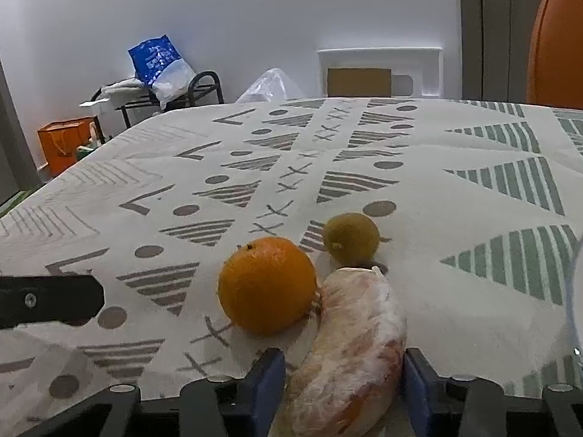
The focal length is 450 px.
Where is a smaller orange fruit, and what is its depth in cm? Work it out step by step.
Pixel: (266, 281)
Edges: (223, 309), (310, 260)
Size in pixels = sqrt((310 - 223)**2 + (309 - 260)**2) = 100 px
Physical size ~ 4.3 cm
Depth = focal length * physical size / size in pixels = 450 * 4.3 / 100 = 19.4 cm
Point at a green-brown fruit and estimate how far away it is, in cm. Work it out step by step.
Pixel: (350, 235)
Edges: (324, 246), (378, 232)
Size in pixels = sqrt((378 - 324)**2 + (246 - 232)**2) = 56 px
Physical size ~ 2.7 cm
Depth = focal length * physical size / size in pixels = 450 * 2.7 / 56 = 21.7 cm
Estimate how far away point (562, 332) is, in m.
0.171
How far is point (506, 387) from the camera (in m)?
0.156
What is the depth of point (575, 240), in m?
0.216
